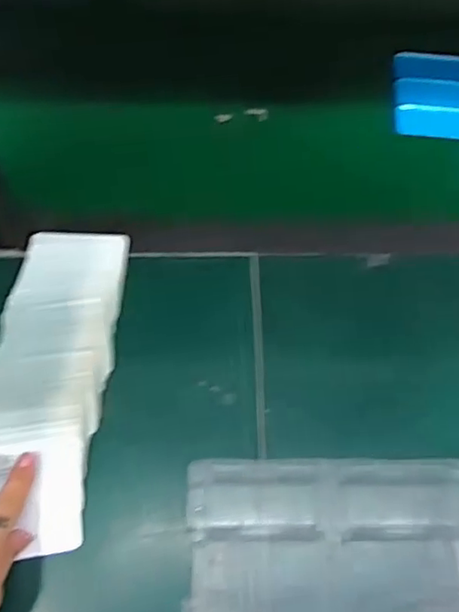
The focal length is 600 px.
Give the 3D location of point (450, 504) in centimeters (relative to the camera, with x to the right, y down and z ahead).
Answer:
(15.8, 14.2, 42.3)

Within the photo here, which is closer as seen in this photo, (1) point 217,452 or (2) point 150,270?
(1) point 217,452

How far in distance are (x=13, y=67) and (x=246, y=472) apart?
593mm

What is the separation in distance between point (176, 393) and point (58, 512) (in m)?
0.121

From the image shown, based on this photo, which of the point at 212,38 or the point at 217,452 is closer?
the point at 217,452

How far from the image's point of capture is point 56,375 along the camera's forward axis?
467 mm

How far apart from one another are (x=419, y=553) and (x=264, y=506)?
0.112m

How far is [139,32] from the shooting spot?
808mm

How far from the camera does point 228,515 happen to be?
1.410 ft

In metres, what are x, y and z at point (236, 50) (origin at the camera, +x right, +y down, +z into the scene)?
(0.010, -0.353, 0.834)

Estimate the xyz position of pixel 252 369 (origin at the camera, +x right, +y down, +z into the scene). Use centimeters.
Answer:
(1.9, 5.2, 49.0)

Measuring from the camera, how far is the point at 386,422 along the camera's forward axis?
1.561 feet

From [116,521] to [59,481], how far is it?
51 millimetres

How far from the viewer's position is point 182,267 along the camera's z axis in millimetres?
522

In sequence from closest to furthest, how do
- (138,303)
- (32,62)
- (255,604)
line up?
(255,604) → (138,303) → (32,62)

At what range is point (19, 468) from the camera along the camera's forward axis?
0.434 metres

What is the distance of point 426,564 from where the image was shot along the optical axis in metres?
0.411

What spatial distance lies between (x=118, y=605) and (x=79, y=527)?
5.9cm

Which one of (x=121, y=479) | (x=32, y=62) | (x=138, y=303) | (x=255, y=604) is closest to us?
(x=255, y=604)

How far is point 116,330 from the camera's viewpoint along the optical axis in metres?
0.497

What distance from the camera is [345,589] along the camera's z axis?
405 mm

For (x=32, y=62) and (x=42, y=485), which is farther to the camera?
(x=32, y=62)

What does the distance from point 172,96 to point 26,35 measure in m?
0.196
